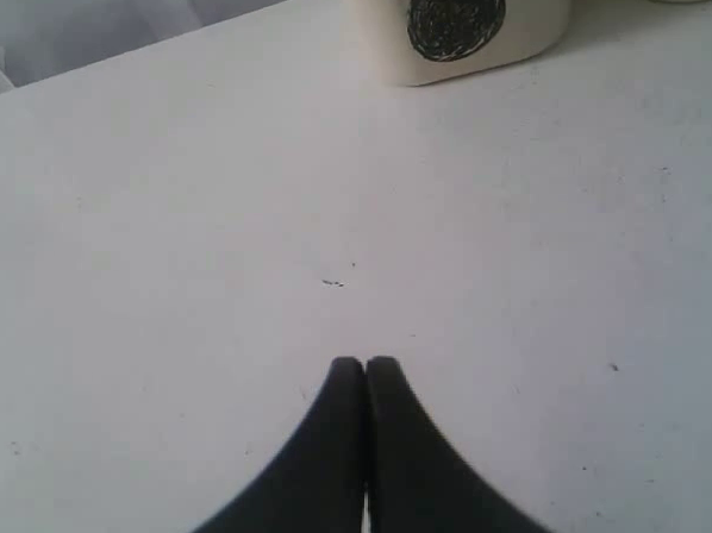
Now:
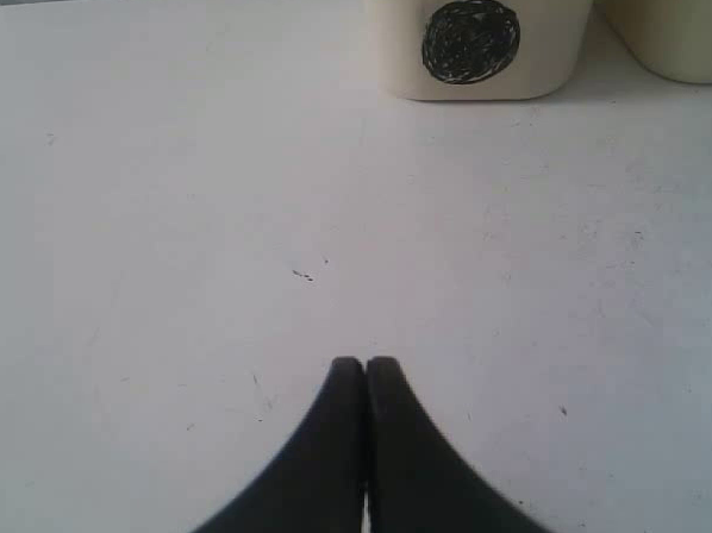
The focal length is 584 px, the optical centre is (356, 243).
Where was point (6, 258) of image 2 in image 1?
[57, 323]
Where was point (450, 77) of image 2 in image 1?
[444, 55]
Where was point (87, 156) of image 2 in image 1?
[114, 211]
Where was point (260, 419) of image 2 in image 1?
hidden
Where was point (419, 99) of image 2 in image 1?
[417, 84]
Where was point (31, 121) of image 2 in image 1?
[60, 190]
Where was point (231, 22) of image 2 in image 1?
[226, 52]
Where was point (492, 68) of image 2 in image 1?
[483, 36]
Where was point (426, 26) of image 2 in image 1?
[408, 11]
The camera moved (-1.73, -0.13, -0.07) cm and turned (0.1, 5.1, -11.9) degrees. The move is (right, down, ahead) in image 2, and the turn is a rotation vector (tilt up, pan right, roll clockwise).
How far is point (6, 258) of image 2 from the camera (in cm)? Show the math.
In image 1: (57, 323)
Lens distortion: small
Without the rotation = (57, 323) rotated by (-0.1, -5.1, 11.9) degrees = (-23, 256)
Shift in x = -23 - 6 = -29 px
Pixels from centre = -23 - 356 = -379 px
Depth = (focal length · move right - pixels from centre · move ahead) / shift = (584 · (-1.73) - (-379) · (-0.07)) / (-29) = (-1010.32 - 26.53) / (-29) = -1036.85 / (-29) = 35.8 cm
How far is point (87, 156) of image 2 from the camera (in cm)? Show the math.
In image 1: (114, 211)
Lens distortion: small
Without the rotation = (114, 211) rotated by (-0.1, -5.1, 11.9) degrees = (63, 154)
Shift in x = 63 - 87 = -24 px
Pixels from centre = 63 - 356 = -293 px
Depth = (focal length · move right - pixels from centre · move ahead) / shift = (584 · (-1.73) - (-293) · (-0.07)) / (-24) = (-1010.32 - 20.51) / (-24) = -1030.83 / (-24) = 43.0 cm
